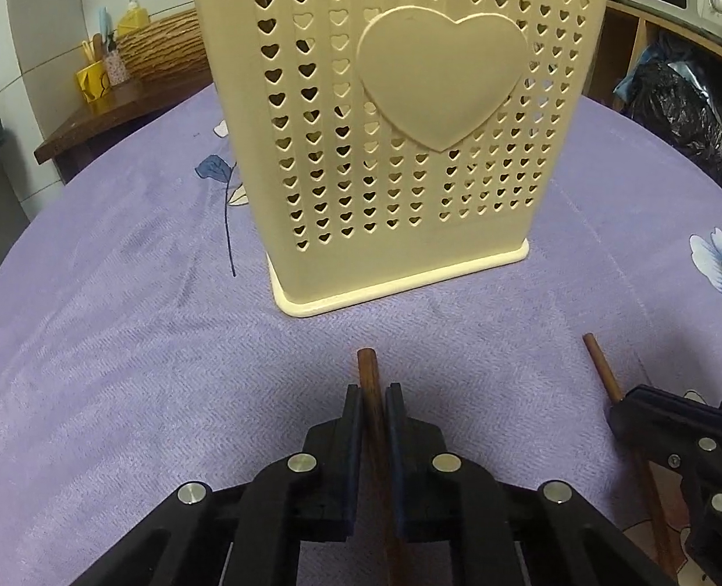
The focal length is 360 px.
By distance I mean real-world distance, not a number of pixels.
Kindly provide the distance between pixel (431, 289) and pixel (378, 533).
Approximately 10.7 cm

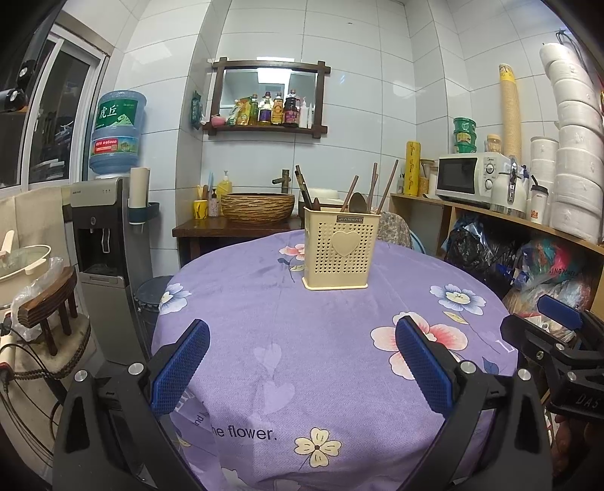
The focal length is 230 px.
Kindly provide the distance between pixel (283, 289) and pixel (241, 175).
Approximately 113.2 cm

